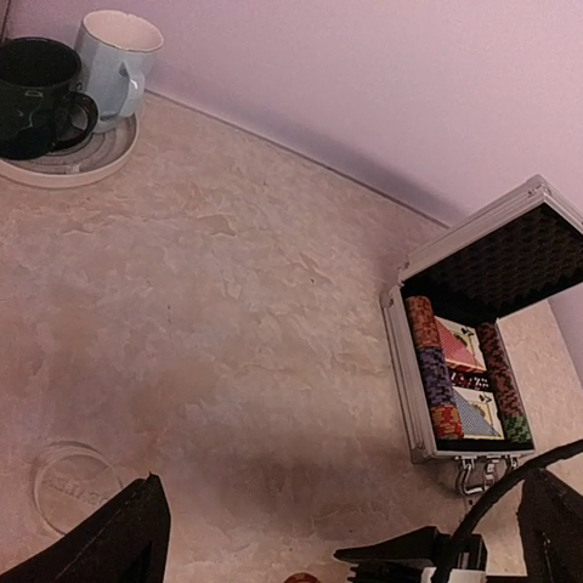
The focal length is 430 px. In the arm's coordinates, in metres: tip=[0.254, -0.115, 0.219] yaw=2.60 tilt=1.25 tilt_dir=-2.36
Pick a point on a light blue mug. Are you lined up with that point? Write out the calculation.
Light blue mug: pixel (118, 43)
Where the gripper would land if lowered straight down: (147, 549)
Offset right in the picture ≈ -0.169 m
Offset up in the picture ≈ 0.356 m
Picture right, in the arm's axes = (cos(yaw), sin(yaw)) = (cos(2.60), sin(2.60)) = (-0.857, 0.516)
Picture up, in the arm's axes = (-sin(yaw), cos(yaw)) = (-0.516, -0.857)
Move = offset right × picture right + offset up × picture up = -0.169 × (-0.857, 0.516) + 0.356 × (-0.516, -0.857) = (-0.039, -0.392) m
Goal = tip + move = (0.254, -0.115) + (-0.039, -0.392) = (0.215, -0.507) m
Length of the move = √((-0.039)² + (-0.392)²) = 0.394 m
Lined up (within 0.02 m)? 0.394 ≥ 0.02, so no
